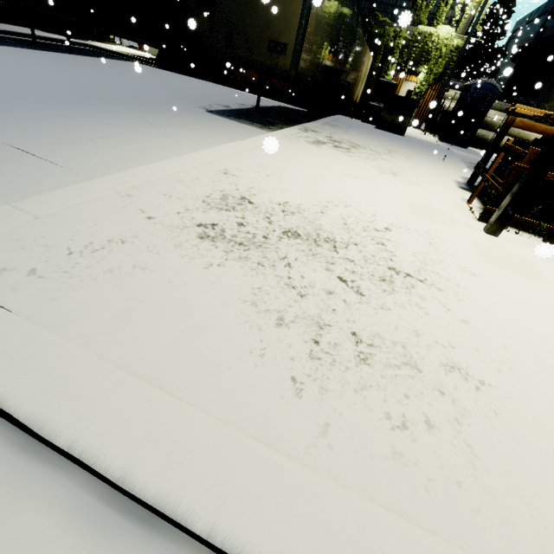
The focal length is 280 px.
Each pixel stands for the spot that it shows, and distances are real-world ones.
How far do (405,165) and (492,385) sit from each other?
21.5 ft

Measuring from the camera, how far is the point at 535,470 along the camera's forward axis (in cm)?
144

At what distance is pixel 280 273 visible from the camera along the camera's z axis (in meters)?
2.33

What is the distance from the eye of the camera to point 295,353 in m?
1.71

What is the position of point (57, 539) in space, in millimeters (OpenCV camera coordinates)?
(-821, 983, 1036)

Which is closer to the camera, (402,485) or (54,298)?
(402,485)

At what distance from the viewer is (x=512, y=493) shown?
1.32 meters

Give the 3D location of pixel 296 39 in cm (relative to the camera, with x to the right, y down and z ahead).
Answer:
(49, -597, 696)

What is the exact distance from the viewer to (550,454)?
153 centimetres

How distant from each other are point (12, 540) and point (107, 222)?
2055mm

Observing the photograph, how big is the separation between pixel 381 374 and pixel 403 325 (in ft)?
1.82

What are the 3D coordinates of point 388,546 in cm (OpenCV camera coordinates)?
(42, 102, 104)

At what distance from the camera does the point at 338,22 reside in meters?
9.02

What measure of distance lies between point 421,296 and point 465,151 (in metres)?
15.6

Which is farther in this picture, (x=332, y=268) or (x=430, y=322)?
(x=332, y=268)

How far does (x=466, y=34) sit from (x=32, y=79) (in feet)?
70.3

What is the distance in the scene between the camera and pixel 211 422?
4.16 ft

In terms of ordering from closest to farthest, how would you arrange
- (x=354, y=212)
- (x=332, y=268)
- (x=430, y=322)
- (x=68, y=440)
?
(x=68, y=440)
(x=430, y=322)
(x=332, y=268)
(x=354, y=212)

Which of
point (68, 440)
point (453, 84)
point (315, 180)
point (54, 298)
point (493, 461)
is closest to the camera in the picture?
point (68, 440)

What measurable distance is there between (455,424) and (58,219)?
316 centimetres

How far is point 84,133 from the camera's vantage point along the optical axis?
4.82 meters

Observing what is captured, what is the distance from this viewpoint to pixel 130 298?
1792mm

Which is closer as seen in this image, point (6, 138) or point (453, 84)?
point (6, 138)
